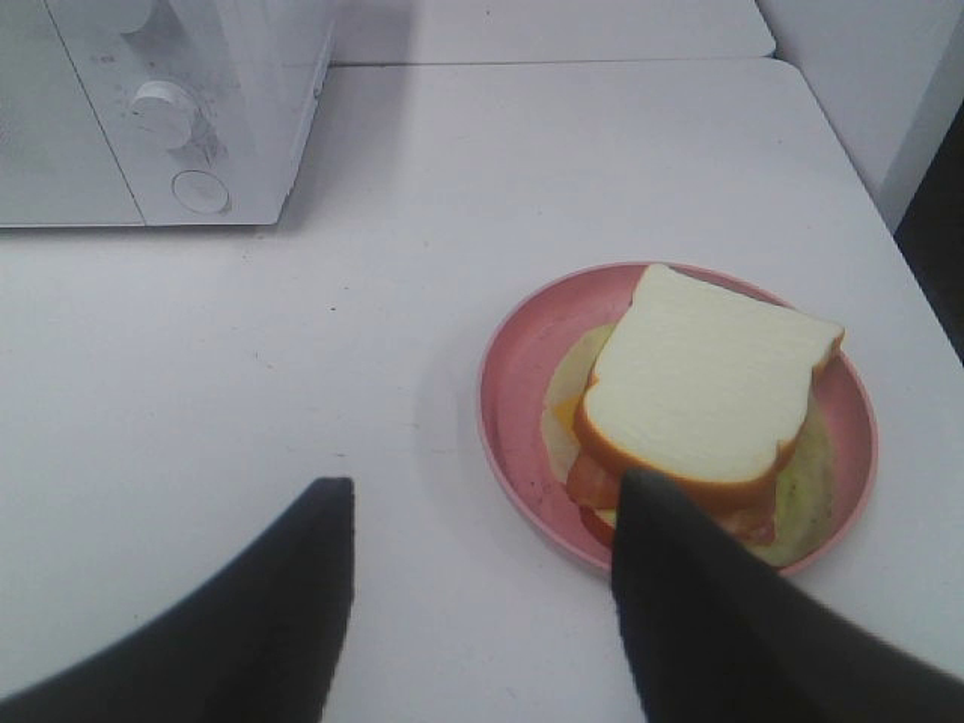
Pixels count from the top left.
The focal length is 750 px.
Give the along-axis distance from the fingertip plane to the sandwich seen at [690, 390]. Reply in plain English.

Still 0.24 meters.

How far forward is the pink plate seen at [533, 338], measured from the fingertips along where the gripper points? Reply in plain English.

Approx. 0.32 meters.

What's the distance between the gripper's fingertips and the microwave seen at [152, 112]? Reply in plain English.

I'd put it at 0.40 meters.

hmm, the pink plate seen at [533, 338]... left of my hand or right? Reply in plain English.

Right, no doubt.

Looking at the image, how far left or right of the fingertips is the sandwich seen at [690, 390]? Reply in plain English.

It comes to 0.11 meters right.

